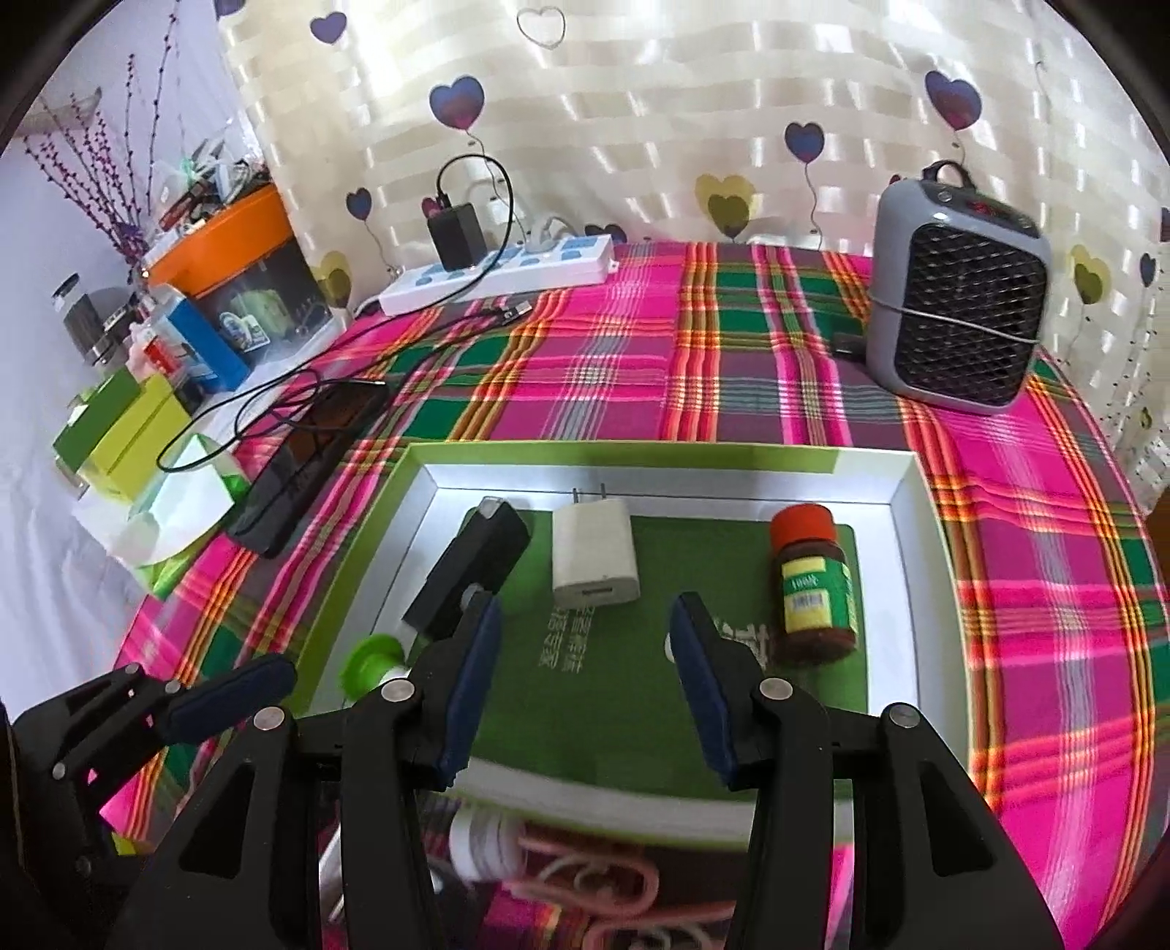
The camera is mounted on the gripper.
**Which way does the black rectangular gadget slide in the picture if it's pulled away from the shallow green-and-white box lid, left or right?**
left

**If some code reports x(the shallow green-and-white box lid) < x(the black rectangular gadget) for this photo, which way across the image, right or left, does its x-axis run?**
left

